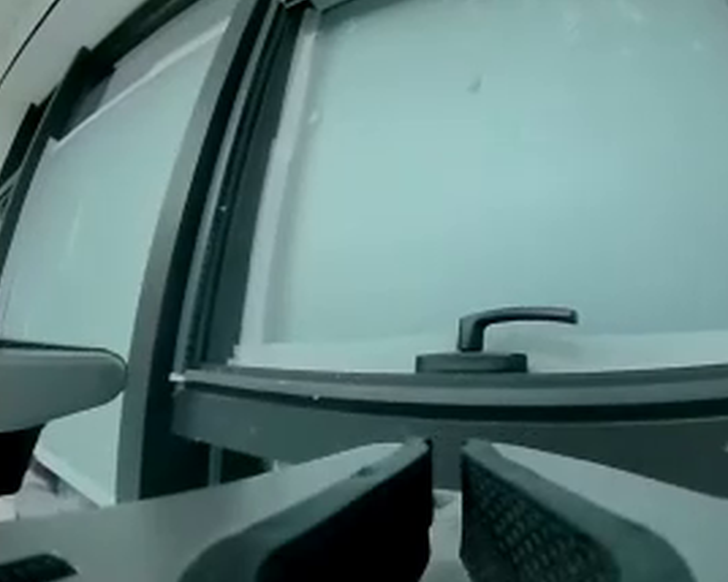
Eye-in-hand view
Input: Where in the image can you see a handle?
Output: x=520, y=316
